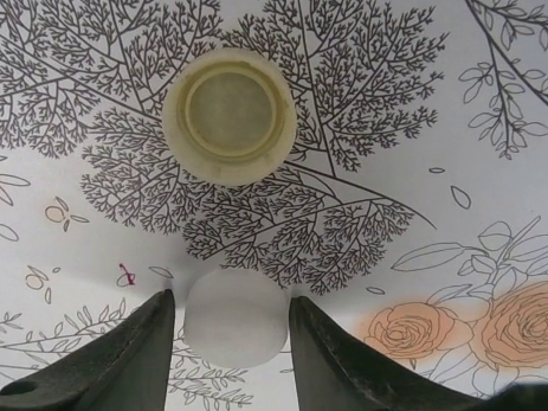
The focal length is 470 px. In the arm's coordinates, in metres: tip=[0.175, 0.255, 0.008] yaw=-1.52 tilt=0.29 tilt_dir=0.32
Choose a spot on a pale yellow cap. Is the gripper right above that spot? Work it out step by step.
Pale yellow cap: at (233, 119)
Spot straight below the gripper: (230, 303)
Gap right in the image ≈ 0.002 m
Gap up in the image ≈ 0.060 m
Image right, in the arm's axes = (cos(yaw), sin(yaw)) = (cos(-1.52), sin(-1.52)) = (0.051, -0.999)
Image up, in the arm's axes = (-sin(yaw), cos(yaw)) = (0.999, 0.051)
Move = gap right × image right + gap up × image up = 0.002 × (0.051, -0.999) + 0.060 × (0.999, 0.051) = (0.060, 0.001) m
New position = tip + move = (0.175, 0.255) + (0.060, 0.001) = (0.235, 0.256) m
Length of the move = √(0.060² + 0.001²) = 0.060 m
Lined up (within 0.02 m)? 0.060 ≥ 0.02, so no
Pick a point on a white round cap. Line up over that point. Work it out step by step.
White round cap: at (236, 318)
Spot straight below the gripper: (230, 303)
Gap right in the image ≈ 0.003 m
Gap up in the image ≈ 0.004 m
Image right, in the arm's axes = (cos(yaw), sin(yaw)) = (cos(-1.52), sin(-1.52)) = (0.051, -0.999)
Image up, in the arm's axes = (-sin(yaw), cos(yaw)) = (0.999, 0.051)
Move = gap right × image right + gap up × image up = 0.003 × (0.051, -0.999) + 0.004 × (0.999, 0.051) = (0.004, -0.003) m
New position = tip + move = (0.175, 0.255) + (0.004, -0.003) = (0.179, 0.252) m
Length of the move = √(0.004² + (-0.003)²) = 0.005 m
Lined up already (within 0.02 m)? 0.005 < 0.02, so yes
